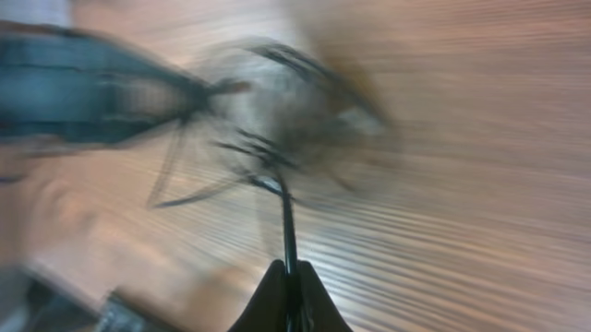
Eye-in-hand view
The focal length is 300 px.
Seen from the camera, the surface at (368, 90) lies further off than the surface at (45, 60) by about 95 mm.
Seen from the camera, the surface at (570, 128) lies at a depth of 190 mm.
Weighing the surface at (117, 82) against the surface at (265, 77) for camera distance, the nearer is the surface at (117, 82).
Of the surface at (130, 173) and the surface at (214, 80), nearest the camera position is the surface at (214, 80).
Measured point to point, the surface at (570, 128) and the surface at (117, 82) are 283 mm apart.
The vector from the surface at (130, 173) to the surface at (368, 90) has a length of 368 mm.
